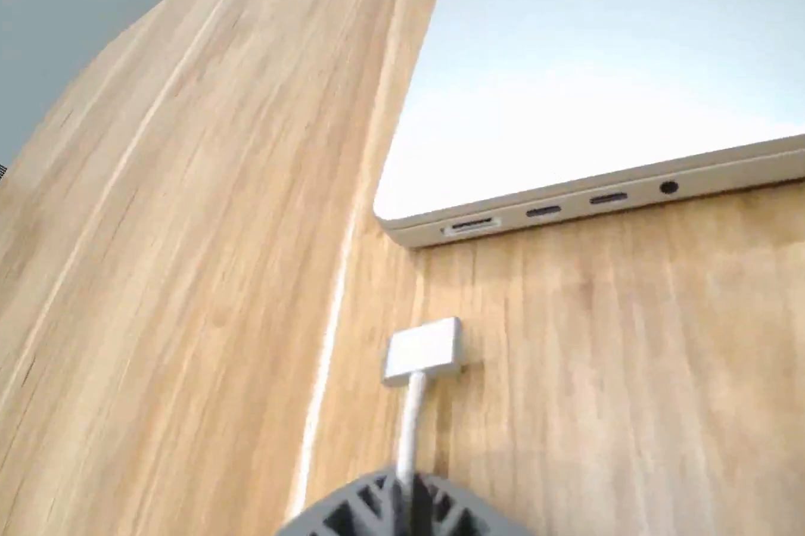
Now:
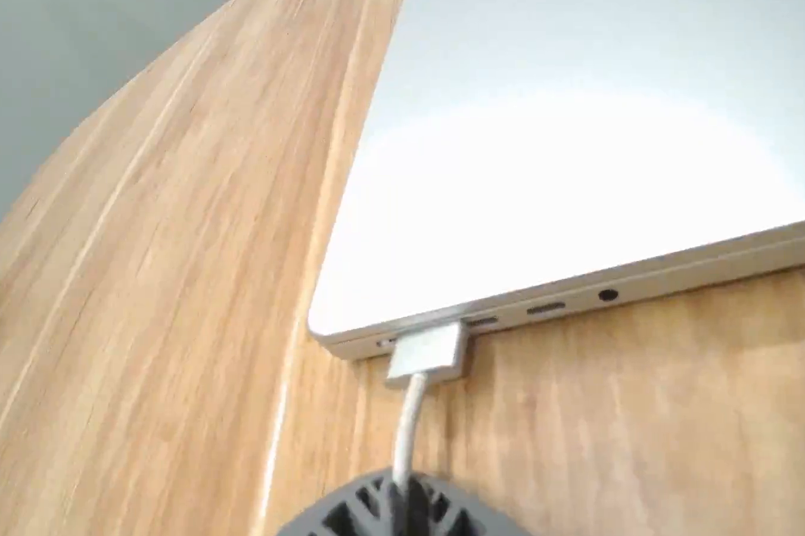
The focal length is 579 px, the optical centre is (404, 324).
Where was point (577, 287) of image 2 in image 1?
[638, 179]
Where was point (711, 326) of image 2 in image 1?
[760, 222]
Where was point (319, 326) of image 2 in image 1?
[382, 212]
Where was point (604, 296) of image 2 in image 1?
[664, 189]
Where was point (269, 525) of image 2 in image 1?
[327, 394]
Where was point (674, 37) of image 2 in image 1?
out of view
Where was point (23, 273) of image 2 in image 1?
[59, 180]
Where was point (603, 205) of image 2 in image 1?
[666, 105]
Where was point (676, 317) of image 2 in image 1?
[727, 214]
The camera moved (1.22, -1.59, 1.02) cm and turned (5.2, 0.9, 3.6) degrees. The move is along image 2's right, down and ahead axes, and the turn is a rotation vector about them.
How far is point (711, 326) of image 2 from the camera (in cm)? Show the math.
Match in image 1: (760, 222)
Lens distortion: too large to triangulate
Estimated depth ≈ 10.8 cm
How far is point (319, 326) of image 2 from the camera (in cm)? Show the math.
Match in image 1: (382, 212)
Lens distortion: small
With the camera's turn undone = (382, 212) rotated by (-5.2, -0.9, -3.6) degrees = (368, 267)
Disparity in y = 267 - 326 = -59 px
Pixels from centre = 267 - 324 = -57 px
Depth = (focal length * move down - pixels from centre * move ahead) / disparity = (579 * (-1.59) - (-57) * 1.02) / (-59) = (-920.61 - (-58.14)) / (-59) = -862.47 / (-59) = 14.6 cm
